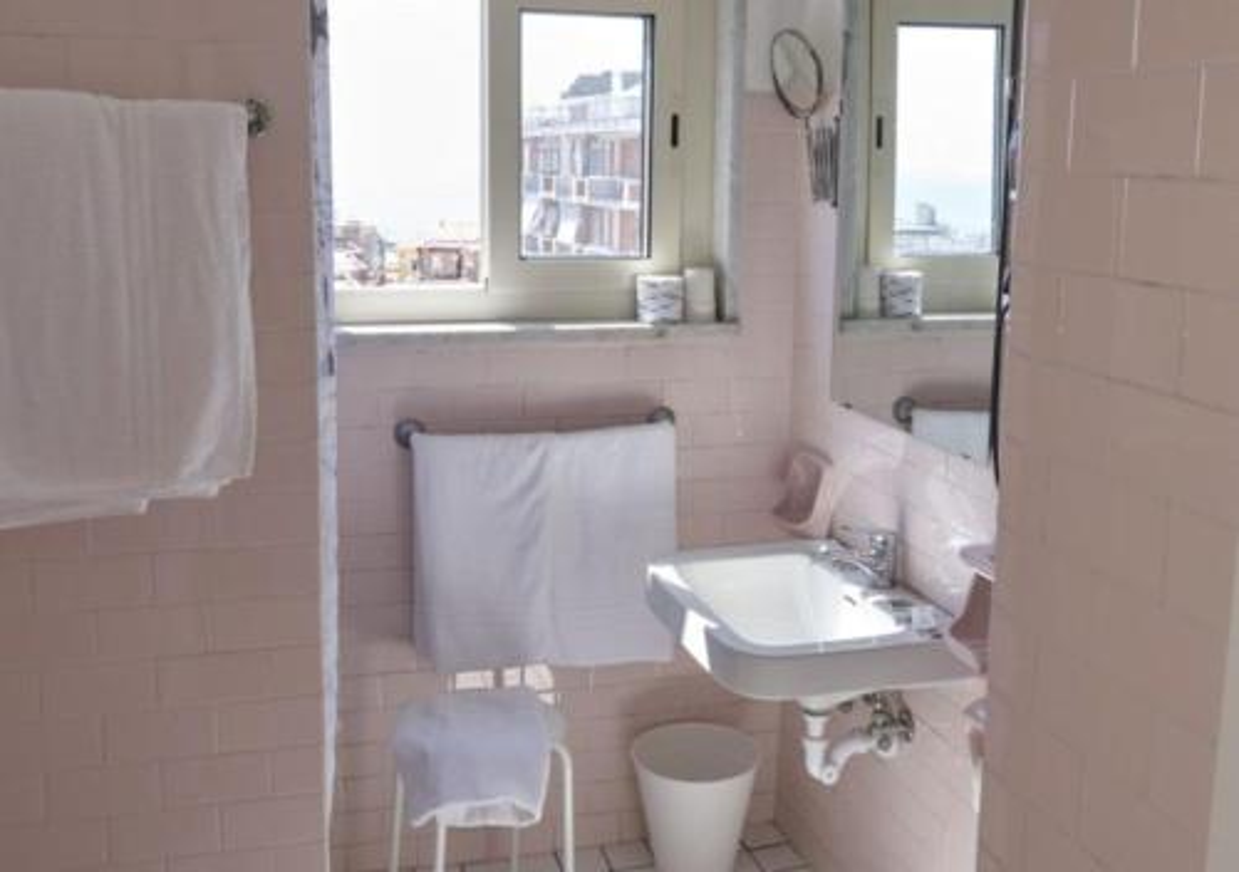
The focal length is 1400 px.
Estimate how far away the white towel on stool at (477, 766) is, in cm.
257.4
